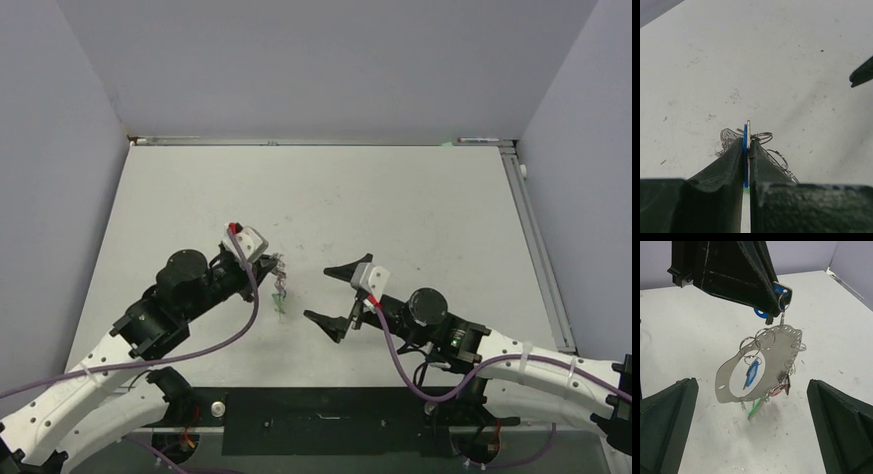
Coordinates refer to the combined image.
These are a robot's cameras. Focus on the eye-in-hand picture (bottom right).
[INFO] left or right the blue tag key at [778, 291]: right
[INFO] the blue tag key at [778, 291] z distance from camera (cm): 19.8
